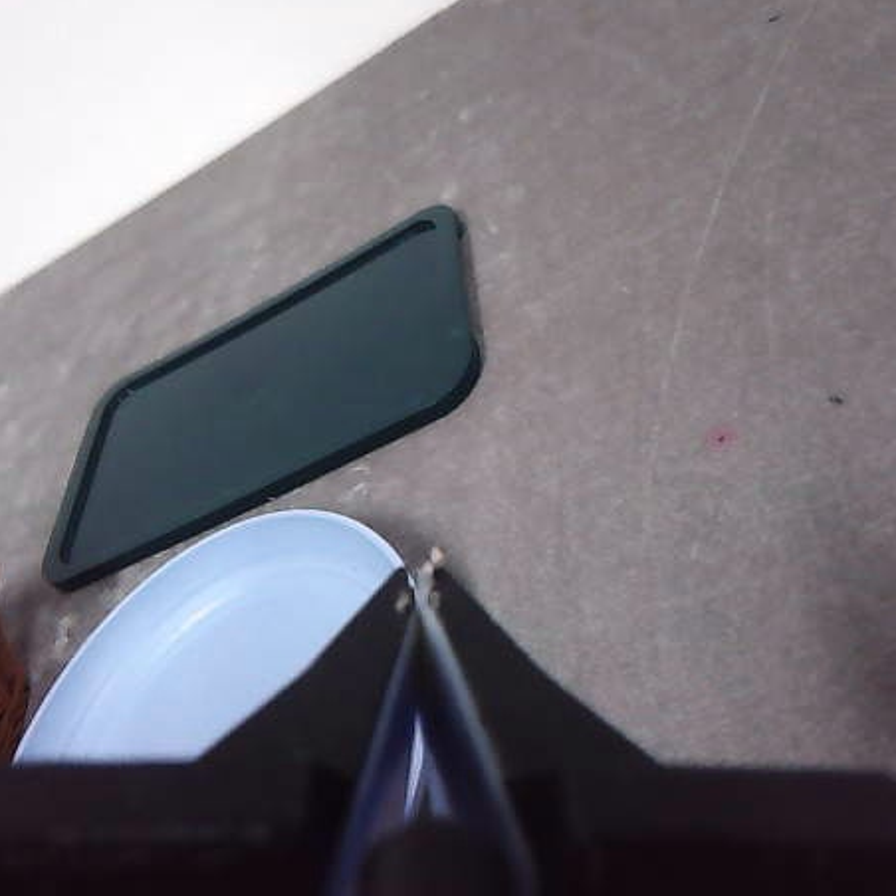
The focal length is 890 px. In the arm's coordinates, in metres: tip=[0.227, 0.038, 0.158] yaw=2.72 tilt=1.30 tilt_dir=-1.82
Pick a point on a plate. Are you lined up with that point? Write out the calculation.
Plate: at (209, 647)
Going straight down, the gripper lands: below the image
Gap right in the image ≈ -0.186 m
Gap up in the image ≈ 0.154 m
Image right, in the arm's axes = (cos(yaw), sin(yaw)) = (cos(2.72), sin(2.72)) = (-0.912, 0.409)
Image up, in the arm's axes = (-sin(yaw), cos(yaw)) = (-0.409, -0.912)
Move = gap right × image right + gap up × image up = -0.186 × (-0.912, 0.409) + 0.154 × (-0.409, -0.912) = (0.107, -0.217) m
Goal = tip + move = (0.227, 0.038) + (0.107, -0.217) = (0.334, -0.179) m
Distance to move = √(0.107² + (-0.217)²) = 0.242 m
Lined up (within 0.02 m)? 0.242 ≥ 0.02, so no
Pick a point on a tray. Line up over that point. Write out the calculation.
Tray: at (276, 397)
Going straight down, the gripper lands: below the image
Gap right in the image ≈ -0.162 m
Gap up in the image ≈ 0.293 m
Image right, in the arm's axes = (cos(yaw), sin(yaw)) = (cos(2.72), sin(2.72)) = (-0.912, 0.409)
Image up, in the arm's axes = (-sin(yaw), cos(yaw)) = (-0.409, -0.912)
Move = gap right × image right + gap up × image up = -0.162 × (-0.912, 0.409) + 0.293 × (-0.409, -0.912) = (0.028, -0.333) m
Goal = tip + move = (0.227, 0.038) + (0.028, -0.333) = (0.255, -0.295) m
Distance to move = √(0.028² + (-0.333)²) = 0.334 m
Lined up to begin with (within 0.02 m)? 0.334 ≥ 0.02, so no
